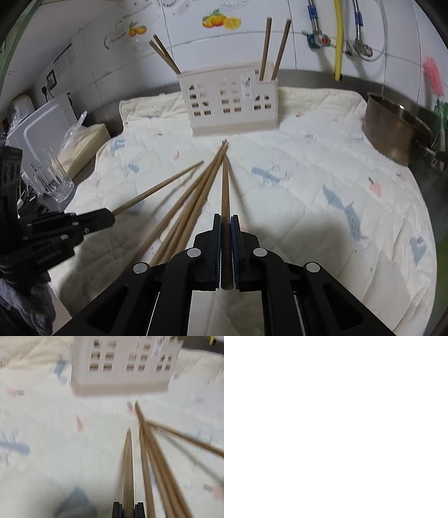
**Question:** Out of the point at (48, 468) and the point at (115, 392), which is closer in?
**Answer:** The point at (48, 468) is closest.

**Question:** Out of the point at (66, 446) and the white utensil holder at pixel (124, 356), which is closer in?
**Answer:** The point at (66, 446) is closest.

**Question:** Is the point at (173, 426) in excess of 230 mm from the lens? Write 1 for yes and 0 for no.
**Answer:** 1

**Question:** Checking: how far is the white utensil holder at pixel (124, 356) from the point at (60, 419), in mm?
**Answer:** About 143 mm, straight-line.

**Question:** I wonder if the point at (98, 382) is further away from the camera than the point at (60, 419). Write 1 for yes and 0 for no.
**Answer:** 1

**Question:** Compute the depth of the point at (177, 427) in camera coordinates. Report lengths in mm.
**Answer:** Somewhere near 317 mm.

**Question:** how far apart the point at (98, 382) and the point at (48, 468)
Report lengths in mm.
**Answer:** ~178 mm

